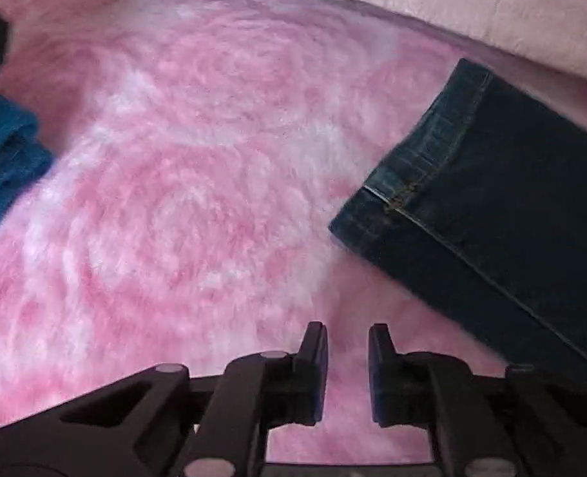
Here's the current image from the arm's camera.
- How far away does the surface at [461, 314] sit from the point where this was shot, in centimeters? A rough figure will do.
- 16 centimeters
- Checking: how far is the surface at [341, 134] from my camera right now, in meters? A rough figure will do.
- 0.20 meters
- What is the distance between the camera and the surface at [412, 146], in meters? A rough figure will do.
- 0.20 meters
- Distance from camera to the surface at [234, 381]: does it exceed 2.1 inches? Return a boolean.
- True
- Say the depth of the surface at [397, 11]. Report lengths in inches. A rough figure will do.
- 10 inches
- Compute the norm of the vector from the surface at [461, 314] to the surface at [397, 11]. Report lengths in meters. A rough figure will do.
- 0.19 meters
